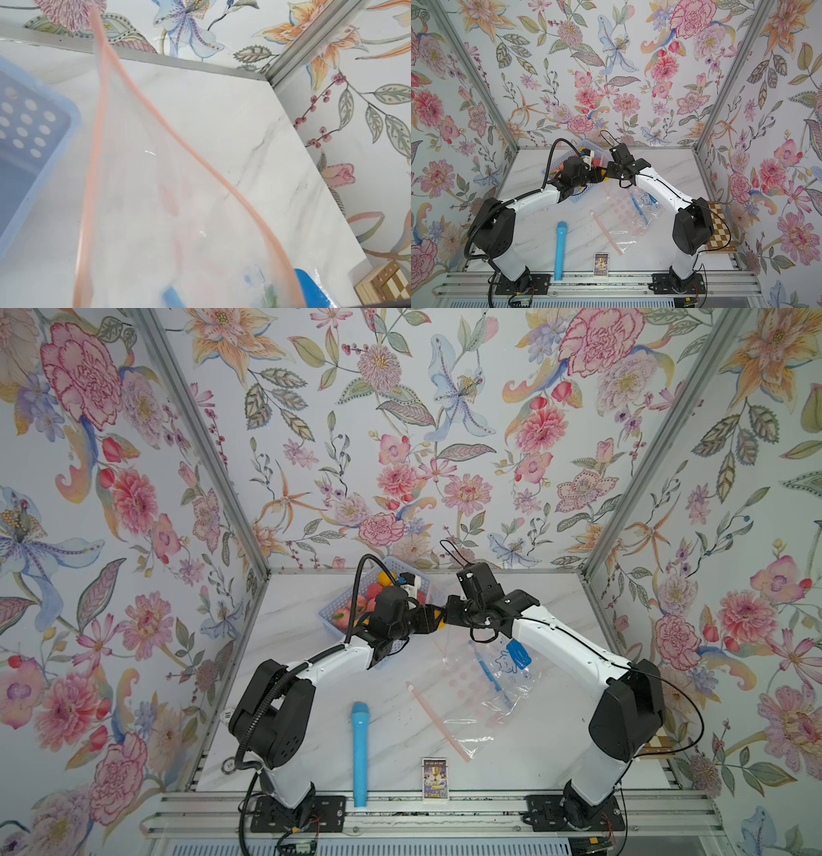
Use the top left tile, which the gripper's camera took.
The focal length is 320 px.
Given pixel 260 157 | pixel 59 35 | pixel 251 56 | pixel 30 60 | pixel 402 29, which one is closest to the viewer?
pixel 30 60

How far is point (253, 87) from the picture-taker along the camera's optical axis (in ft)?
2.079

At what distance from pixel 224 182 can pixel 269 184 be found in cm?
10.6

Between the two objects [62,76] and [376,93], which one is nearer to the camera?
[62,76]

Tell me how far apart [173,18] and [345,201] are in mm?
472

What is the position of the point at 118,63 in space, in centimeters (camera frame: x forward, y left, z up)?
(43.1, 11.7, 11.0)

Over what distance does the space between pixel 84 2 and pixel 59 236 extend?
0.964 ft

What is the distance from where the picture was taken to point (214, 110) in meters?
0.511

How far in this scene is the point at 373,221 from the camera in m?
0.624

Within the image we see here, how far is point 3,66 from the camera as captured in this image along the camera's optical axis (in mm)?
221

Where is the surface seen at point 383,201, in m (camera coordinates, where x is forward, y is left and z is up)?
(0.612, -0.341, -0.089)

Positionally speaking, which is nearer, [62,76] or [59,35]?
[62,76]

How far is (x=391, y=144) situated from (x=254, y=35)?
32.3 cm

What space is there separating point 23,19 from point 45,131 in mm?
220

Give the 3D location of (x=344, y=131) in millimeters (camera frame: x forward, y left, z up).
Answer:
(661, -283, 40)

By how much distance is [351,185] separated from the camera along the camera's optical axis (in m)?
0.652

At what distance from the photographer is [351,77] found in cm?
65.2

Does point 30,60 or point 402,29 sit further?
point 402,29

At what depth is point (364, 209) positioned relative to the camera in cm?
63.4

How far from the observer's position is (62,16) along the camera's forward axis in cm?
41.6

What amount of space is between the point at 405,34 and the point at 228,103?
0.338 metres

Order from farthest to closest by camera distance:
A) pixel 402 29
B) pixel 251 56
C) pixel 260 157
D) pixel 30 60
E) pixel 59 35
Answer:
pixel 251 56 > pixel 402 29 > pixel 260 157 > pixel 59 35 > pixel 30 60

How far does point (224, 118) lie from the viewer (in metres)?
0.517
